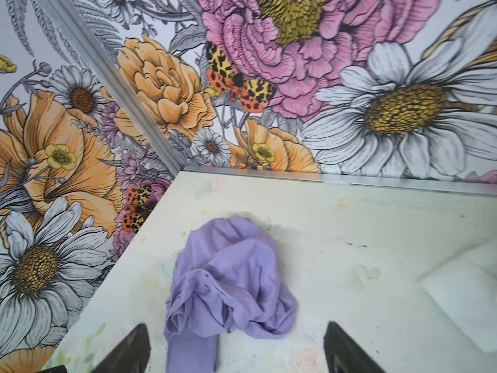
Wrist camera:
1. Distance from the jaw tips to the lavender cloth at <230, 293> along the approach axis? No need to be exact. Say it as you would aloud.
Nineteen centimetres.
